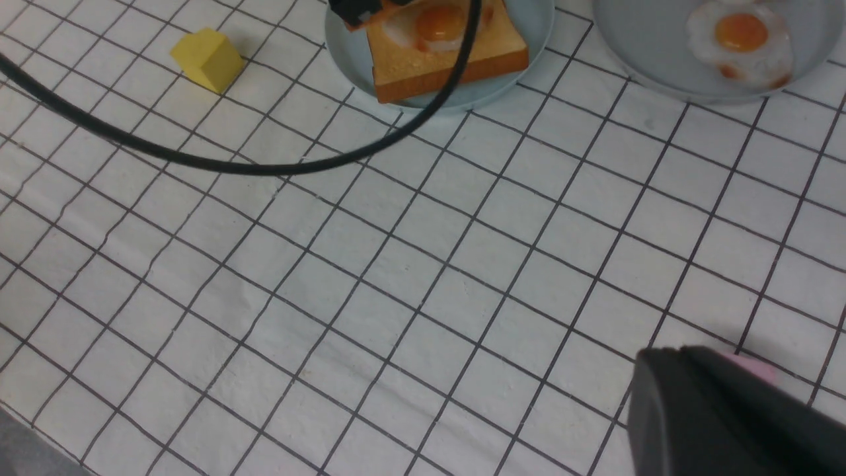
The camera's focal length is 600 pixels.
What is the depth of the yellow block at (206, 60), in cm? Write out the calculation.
Real size ≈ 4.8 cm
Opposite edges: (189, 78), (228, 39)
Size in the image = √((228 - 189)² + (78 - 39)²) = 55 px
Depth = focal length × real size / size in the image = 600 × 4.8 / 55 = 52.4 cm
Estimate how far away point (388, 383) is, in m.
0.400
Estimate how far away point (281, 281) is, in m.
0.438
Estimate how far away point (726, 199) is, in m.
0.424
